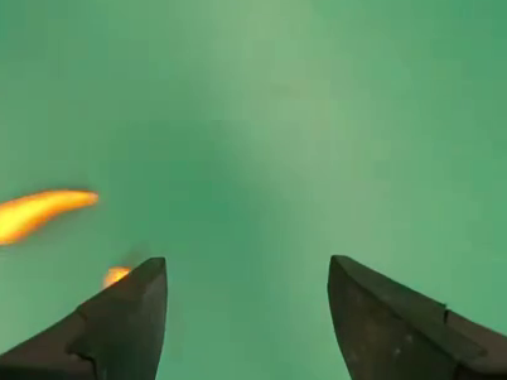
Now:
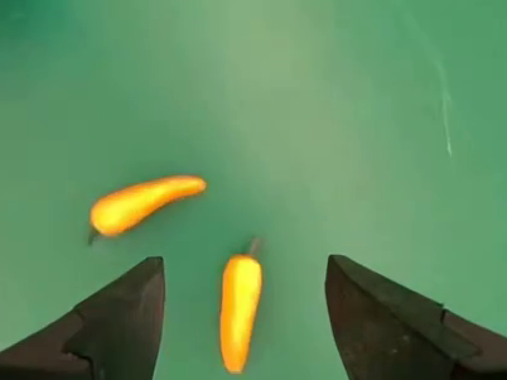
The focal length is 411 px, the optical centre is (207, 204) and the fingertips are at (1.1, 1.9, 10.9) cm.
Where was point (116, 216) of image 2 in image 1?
[2, 229]
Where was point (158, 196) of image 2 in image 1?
[44, 209]
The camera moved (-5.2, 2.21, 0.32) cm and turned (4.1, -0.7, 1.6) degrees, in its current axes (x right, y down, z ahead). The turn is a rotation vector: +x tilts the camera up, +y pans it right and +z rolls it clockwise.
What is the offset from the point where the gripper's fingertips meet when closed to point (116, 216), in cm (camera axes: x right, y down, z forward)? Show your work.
In image 1: (2, 229)
Lens distortion: small
With the camera's turn undone = (2, 229) rotated by (-4.1, 0.7, -1.6) degrees = (8, 264)
Parallax in x = 8 - 116 = -108 px
Pixels from centre = 8 - 207 = -199 px
Depth = (focal length * move right - pixels from centre * move ahead) / parallax = (411 * (-5.2) - (-199) * 0.32) / (-108) = (-2137.2 - (-63.68)) / (-108) = -2073.52 / (-108) = 19.2 cm
Right of the camera = (x - centre x) * depth / focal length = (116 - 207) * 19.2 / 411 = -4.3 cm
Down from the camera = (y - centre y) * depth / focal length = (216 - 204) * 19.2 / 411 = 0.6 cm
Offset = (right, down, depth) - fingertips = (-4.3, 0.6, 19.2) - (1.1, 1.9, 10.9) = (-5.4, -1.3, 8.3) cm
Between the fingers? no
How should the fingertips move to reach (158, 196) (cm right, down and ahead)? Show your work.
In image 1: (44, 209)
Lens distortion: small
With the camera's turn undone = (44, 209) rotated by (-4.1, 0.7, -1.6) degrees = (50, 243)
Parallax in x = 50 - 158 = -108 px
Pixels from centre = 50 - 207 = -157 px
Depth = (focal length * move right - pixels from centre * move ahead) / parallax = (411 * (-5.2) - (-157) * 0.32) / (-108) = (-2137.2 - (-50.24)) / (-108) = -2086.96 / (-108) = 19.3 cm
Right of the camera = (x - centre x) * depth / focal length = (158 - 207) * 19.3 / 411 = -2.3 cm
Down from the camera = (y - centre y) * depth / focal length = (196 - 204) * 19.3 / 411 = -0.4 cm
Offset = (right, down, depth) - fingertips = (-2.3, -0.4, 19.3) - (1.1, 1.9, 10.9) = (-3.4, -2.3, 8.4) cm
Between the fingers? no
